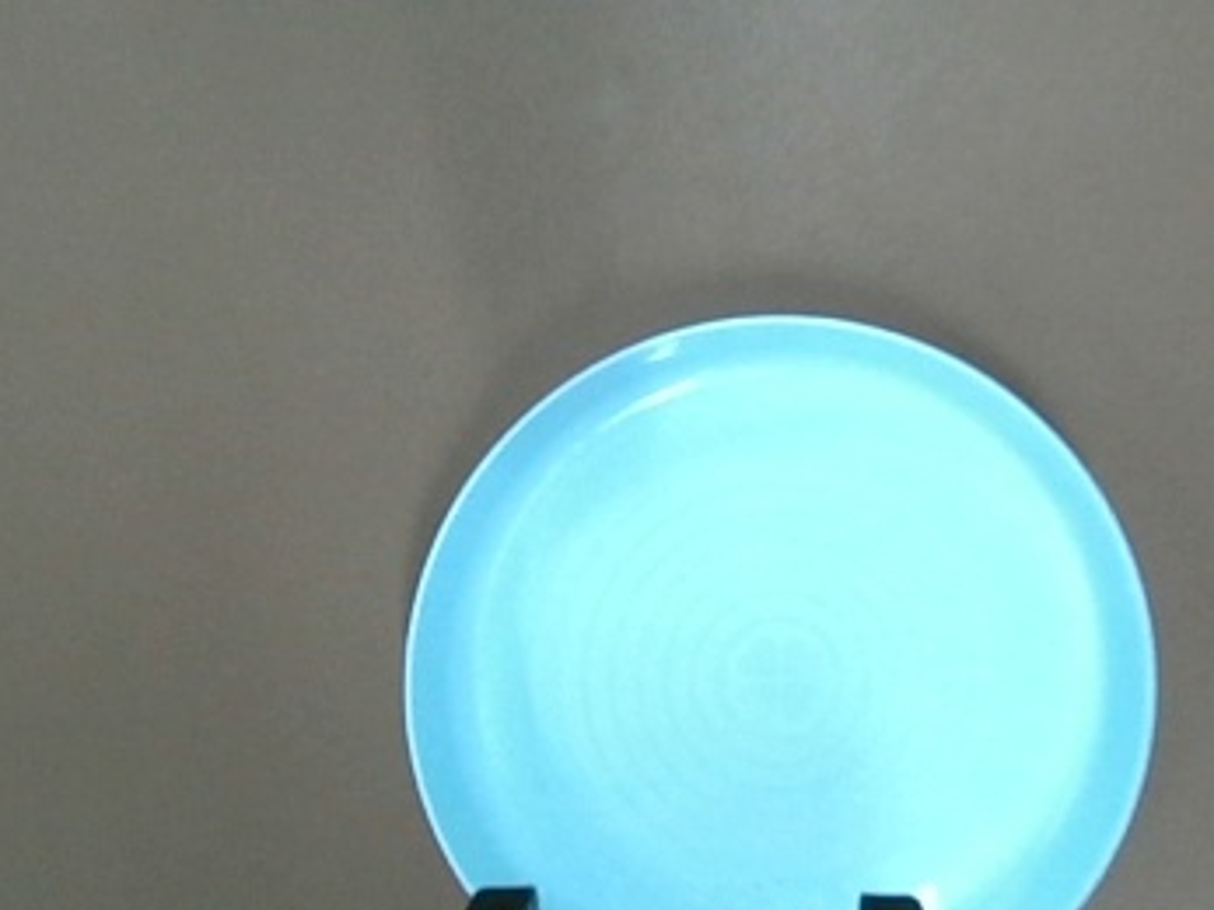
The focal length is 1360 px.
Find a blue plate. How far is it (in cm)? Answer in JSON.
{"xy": [781, 624], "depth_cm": 34.9}
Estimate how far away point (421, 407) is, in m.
0.35
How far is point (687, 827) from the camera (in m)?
0.35
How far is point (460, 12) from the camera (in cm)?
33.9
